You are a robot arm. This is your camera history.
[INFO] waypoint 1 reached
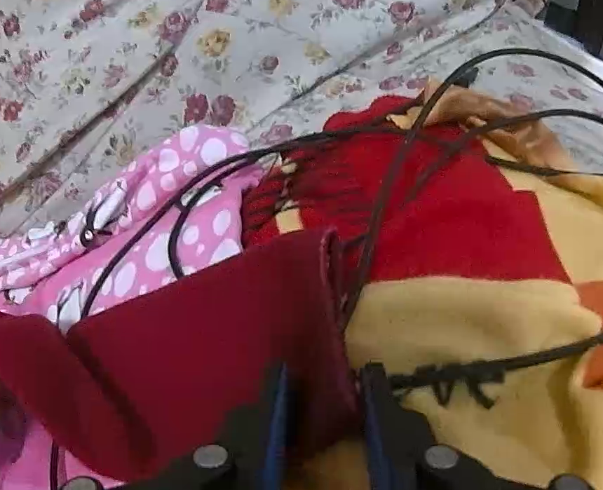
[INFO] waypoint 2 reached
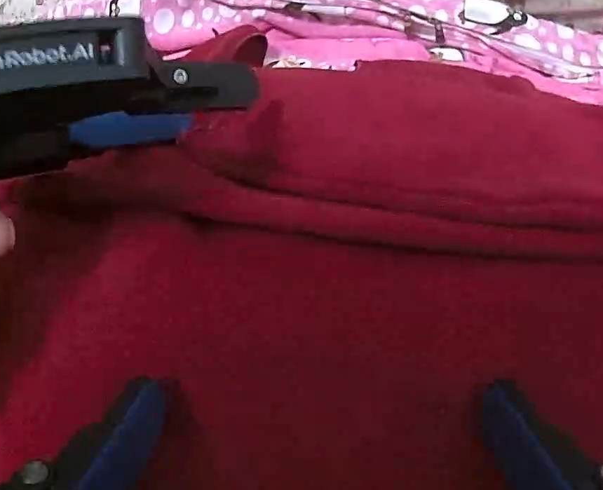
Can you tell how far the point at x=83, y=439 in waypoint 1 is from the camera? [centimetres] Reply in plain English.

The camera sees the point at x=83, y=439 in waypoint 1 at a depth of 13.6 centimetres.

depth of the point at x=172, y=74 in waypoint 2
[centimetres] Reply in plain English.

The photo places the point at x=172, y=74 in waypoint 2 at a depth of 13.0 centimetres.

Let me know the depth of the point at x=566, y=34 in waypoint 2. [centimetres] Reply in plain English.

The z-distance from the camera to the point at x=566, y=34 in waypoint 2 is 25.1 centimetres.

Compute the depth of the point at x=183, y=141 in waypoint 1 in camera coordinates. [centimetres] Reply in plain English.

The z-distance from the camera to the point at x=183, y=141 in waypoint 1 is 30.8 centimetres.

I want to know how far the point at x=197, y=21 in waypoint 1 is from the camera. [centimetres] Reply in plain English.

The distance between the lens and the point at x=197, y=21 in waypoint 1 is 31.3 centimetres.

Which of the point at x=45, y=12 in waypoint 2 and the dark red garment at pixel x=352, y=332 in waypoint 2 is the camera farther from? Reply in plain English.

Of the point at x=45, y=12 in waypoint 2 and the dark red garment at pixel x=352, y=332 in waypoint 2, the one with the larger depth is the point at x=45, y=12 in waypoint 2.

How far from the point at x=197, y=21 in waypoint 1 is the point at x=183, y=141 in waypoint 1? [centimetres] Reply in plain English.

The distance of the point at x=183, y=141 in waypoint 1 from the point at x=197, y=21 in waypoint 1 is about 10.7 centimetres.

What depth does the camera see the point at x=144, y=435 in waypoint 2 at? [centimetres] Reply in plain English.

The distance from the camera to the point at x=144, y=435 in waypoint 2 comes out to 9.3 centimetres.

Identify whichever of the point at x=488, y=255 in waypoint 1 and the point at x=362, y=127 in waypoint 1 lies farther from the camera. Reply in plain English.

Between the point at x=488, y=255 in waypoint 1 and the point at x=362, y=127 in waypoint 1, the object deeper in the scene is the point at x=362, y=127 in waypoint 1.

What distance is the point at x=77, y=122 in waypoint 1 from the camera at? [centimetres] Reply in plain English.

Measured from the camera, the point at x=77, y=122 in waypoint 1 is 30.5 centimetres away.

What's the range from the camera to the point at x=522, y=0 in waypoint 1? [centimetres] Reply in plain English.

The depth at the point at x=522, y=0 in waypoint 1 is 46.2 centimetres.

